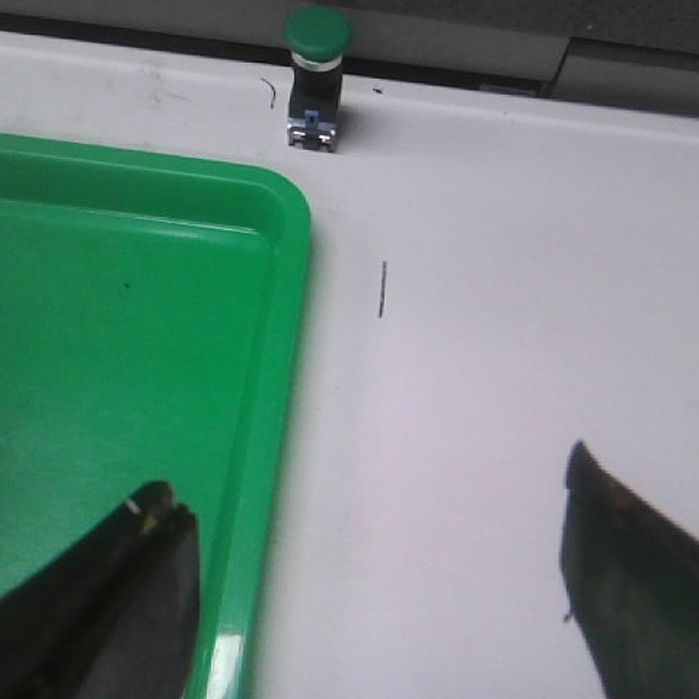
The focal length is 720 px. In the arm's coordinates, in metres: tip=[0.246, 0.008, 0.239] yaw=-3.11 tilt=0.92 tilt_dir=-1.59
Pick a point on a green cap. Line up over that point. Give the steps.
Green cap: at (318, 32)
Where the gripper would land: (345, 686)
Offset right in the image ≈ -0.017 m
Offset up in the image ≈ 0.309 m
Image right, in the arm's axes = (cos(yaw), sin(yaw)) = (cos(-3.11), sin(-3.11)) = (-1.000, -0.032)
Image up, in the arm's axes = (-sin(yaw), cos(yaw)) = (0.032, -1.000)
Move = offset right × image right + offset up × image up = -0.017 × (-1.000, -0.032) + 0.309 × (0.032, -1.000) = (0.027, -0.308) m
Goal = tip + move = (0.246, 0.008) + (0.027, -0.308) = (0.273, -0.300) m
Length of the move = √(0.027² + (-0.308)²) = 0.309 m
Lined up before moving (within 0.02 m)? 0.309 ≥ 0.02, so no
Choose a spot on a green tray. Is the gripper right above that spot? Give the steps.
Green tray: at (101, 297)
Where the gripper would land: (345, 686)
Offset right in the image ≈ -0.128 m
Offset up in the image ≈ 0.182 m
Image right, in the arm's axes = (cos(yaw), sin(yaw)) = (cos(-3.11), sin(-3.11)) = (-1.000, -0.032)
Image up, in the arm's axes = (-sin(yaw), cos(yaw)) = (0.032, -1.000)
Move = offset right × image right + offset up × image up = -0.128 × (-1.000, -0.032) + 0.182 × (0.032, -1.000) = (0.134, -0.178) m
Goal = tip + move = (0.246, 0.008) + (0.134, -0.178) = (0.380, -0.170) m
Length of the move = √(0.134² + (-0.178)²) = 0.223 m
Lined up (within 0.02 m)? 0.223 ≥ 0.02, so no
